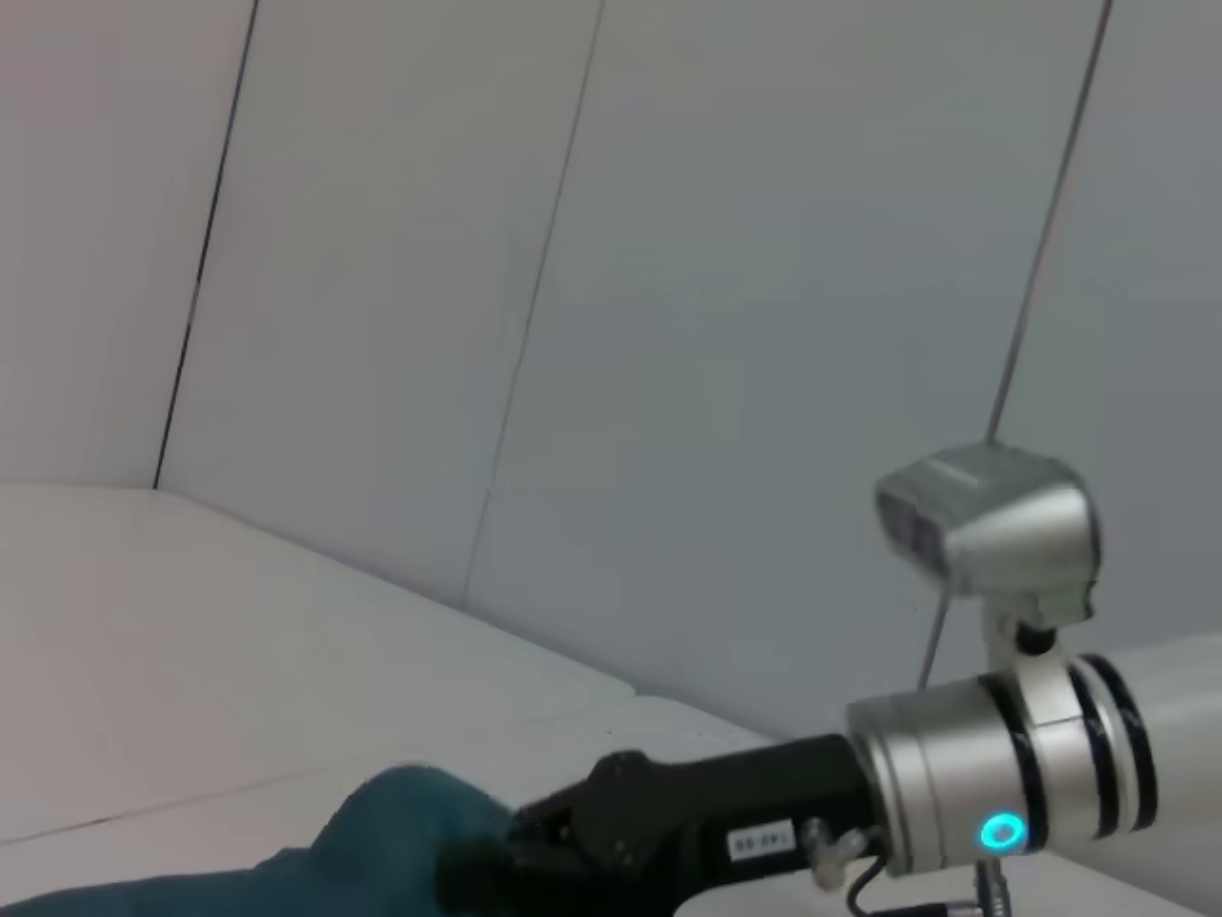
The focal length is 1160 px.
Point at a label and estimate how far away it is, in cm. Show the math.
Position in the image: (770, 839)
Edge pixels: (727, 847), (793, 834)
Span in the image = √((793 - 727)² + (847 - 834)²) = 67 px
Real span ≈ 2.3 cm
Depth = focal length · real span / span in the image = 1160 · 2.3 / 67 = 39.8 cm
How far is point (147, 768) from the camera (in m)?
0.541
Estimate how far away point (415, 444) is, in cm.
101.4
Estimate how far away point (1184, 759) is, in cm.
39.3
